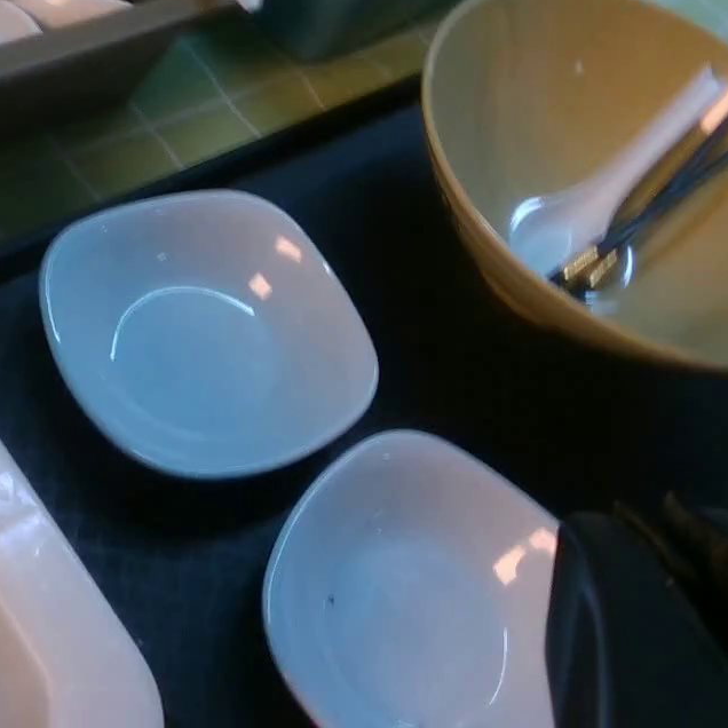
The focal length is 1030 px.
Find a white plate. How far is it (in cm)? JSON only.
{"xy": [205, 331], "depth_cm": 43.3}
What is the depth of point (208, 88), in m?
0.524
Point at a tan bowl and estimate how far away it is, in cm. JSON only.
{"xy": [561, 60], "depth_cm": 51.1}
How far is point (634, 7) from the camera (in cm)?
50.3
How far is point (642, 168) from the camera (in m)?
0.498
